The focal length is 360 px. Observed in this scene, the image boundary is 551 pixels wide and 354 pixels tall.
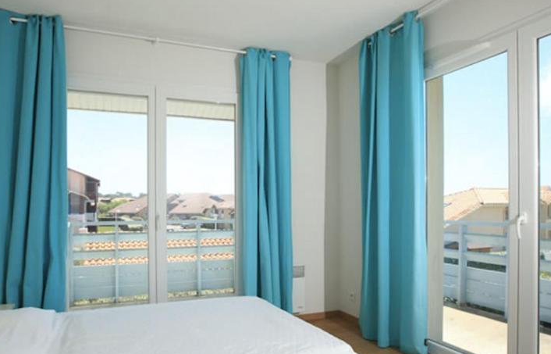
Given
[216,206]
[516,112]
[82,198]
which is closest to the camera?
[516,112]

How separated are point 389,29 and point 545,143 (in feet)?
4.85

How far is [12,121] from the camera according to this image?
8.49 ft

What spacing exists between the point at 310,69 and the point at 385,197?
5.23ft

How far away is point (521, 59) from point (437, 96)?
0.68 meters

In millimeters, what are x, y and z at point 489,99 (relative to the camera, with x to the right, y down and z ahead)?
(1460, -521, 2696)

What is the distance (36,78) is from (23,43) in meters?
0.30

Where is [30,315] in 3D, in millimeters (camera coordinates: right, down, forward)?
(-1322, 745, 1799)

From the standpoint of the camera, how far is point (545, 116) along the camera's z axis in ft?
7.68

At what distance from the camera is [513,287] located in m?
2.38

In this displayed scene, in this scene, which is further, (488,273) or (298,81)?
(298,81)

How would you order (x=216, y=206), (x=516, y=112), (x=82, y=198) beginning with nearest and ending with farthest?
(x=516, y=112) < (x=82, y=198) < (x=216, y=206)

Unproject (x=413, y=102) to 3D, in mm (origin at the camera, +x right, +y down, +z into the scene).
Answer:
(1023, -548, 2897)

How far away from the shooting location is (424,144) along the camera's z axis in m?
2.97

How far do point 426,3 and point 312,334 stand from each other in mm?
2484

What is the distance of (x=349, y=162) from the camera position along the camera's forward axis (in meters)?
3.81

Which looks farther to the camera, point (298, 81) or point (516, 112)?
point (298, 81)

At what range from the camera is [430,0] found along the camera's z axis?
9.29 feet

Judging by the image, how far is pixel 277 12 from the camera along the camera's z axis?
114 inches

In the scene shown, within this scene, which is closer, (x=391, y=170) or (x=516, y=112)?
(x=516, y=112)

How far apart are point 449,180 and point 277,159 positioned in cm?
143

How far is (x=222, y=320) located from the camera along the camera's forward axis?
2.07 meters

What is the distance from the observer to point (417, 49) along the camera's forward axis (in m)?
2.93
